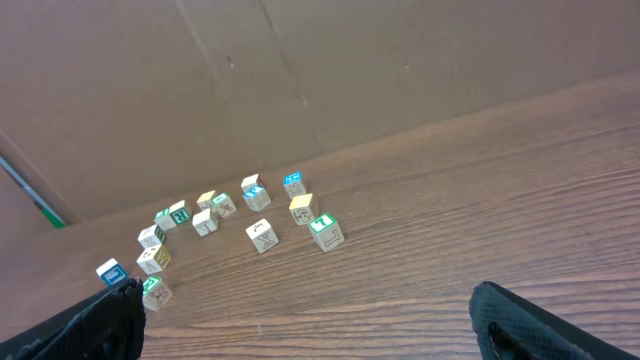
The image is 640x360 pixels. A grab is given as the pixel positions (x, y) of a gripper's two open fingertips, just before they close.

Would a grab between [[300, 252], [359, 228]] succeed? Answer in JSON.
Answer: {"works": true}

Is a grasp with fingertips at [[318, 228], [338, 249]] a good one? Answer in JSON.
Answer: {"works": true}

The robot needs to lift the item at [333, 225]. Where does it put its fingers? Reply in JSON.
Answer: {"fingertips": [[301, 248], [357, 229]]}

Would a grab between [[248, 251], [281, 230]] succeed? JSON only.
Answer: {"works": true}

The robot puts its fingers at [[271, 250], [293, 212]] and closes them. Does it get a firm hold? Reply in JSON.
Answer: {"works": false, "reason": "slips"}

